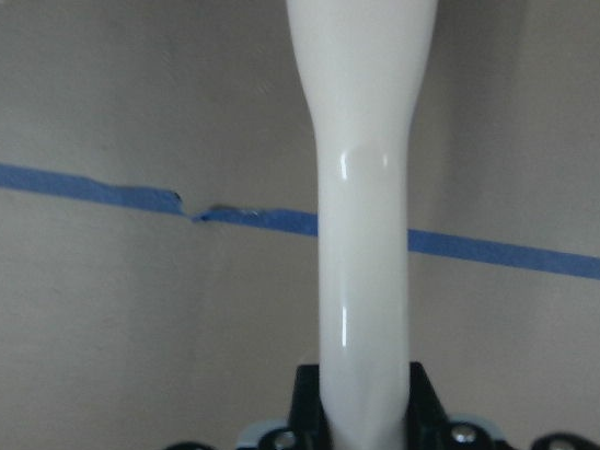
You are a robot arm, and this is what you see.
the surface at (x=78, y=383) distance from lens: 24 cm
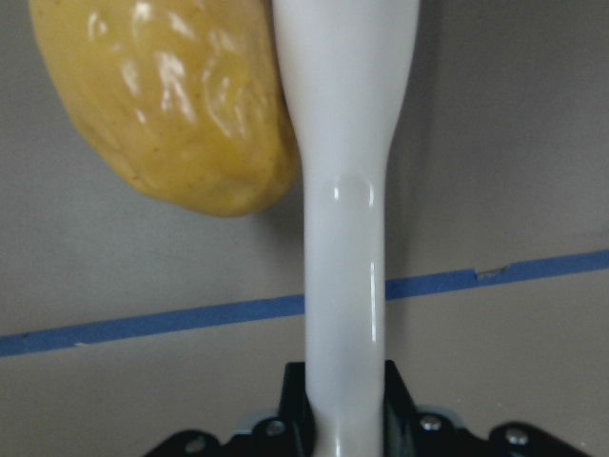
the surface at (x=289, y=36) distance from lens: 12 cm
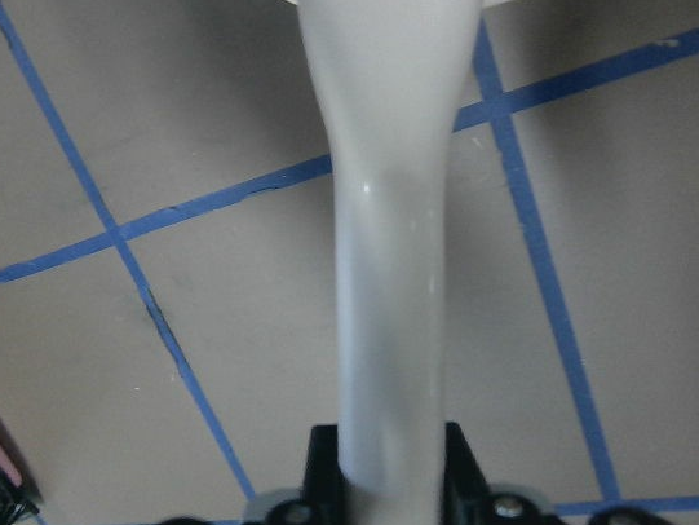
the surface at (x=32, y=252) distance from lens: 40 cm
